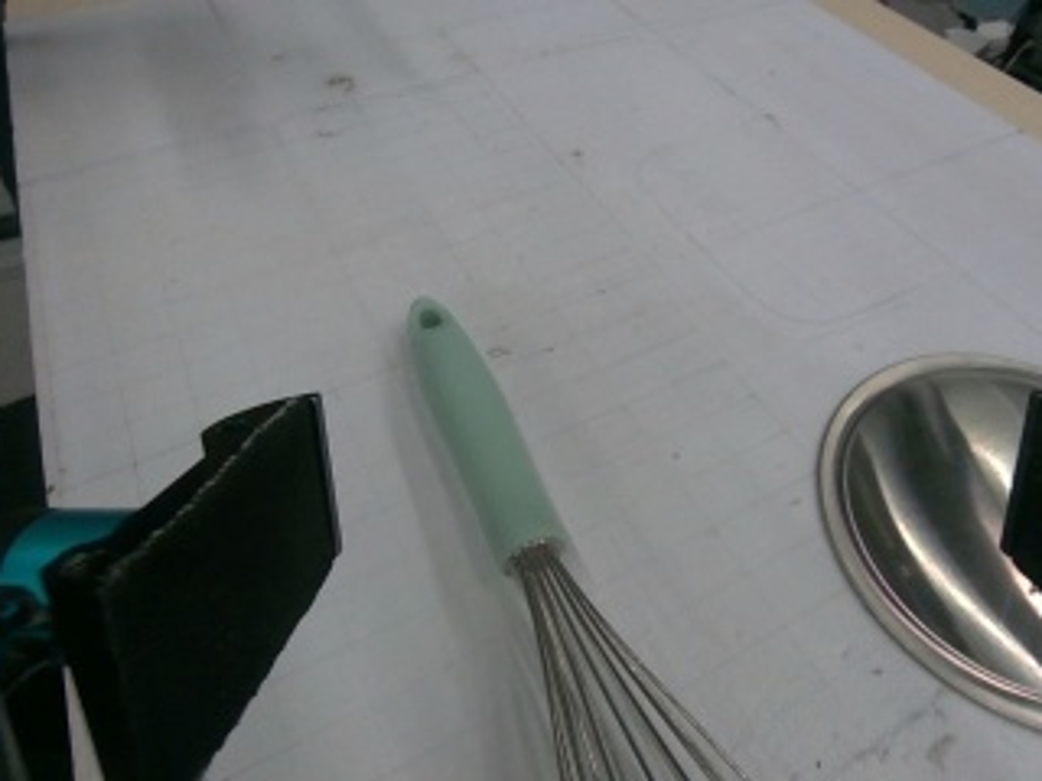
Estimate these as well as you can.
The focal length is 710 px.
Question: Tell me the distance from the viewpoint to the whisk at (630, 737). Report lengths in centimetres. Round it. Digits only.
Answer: 20

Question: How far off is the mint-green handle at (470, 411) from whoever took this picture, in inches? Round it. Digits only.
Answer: 9

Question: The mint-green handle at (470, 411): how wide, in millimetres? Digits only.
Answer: 23

